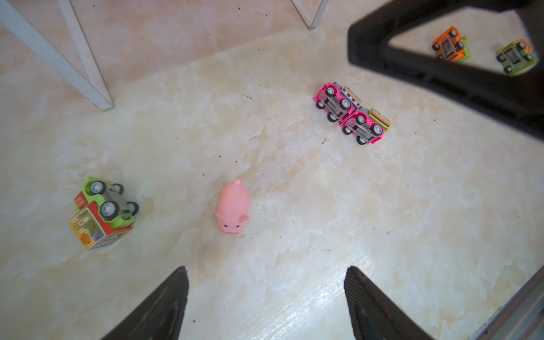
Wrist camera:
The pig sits nine centimetres from the gripper's fingertips.
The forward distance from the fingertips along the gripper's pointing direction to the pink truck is sixteen centimetres.
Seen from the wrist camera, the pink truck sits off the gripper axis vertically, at three centimetres up.
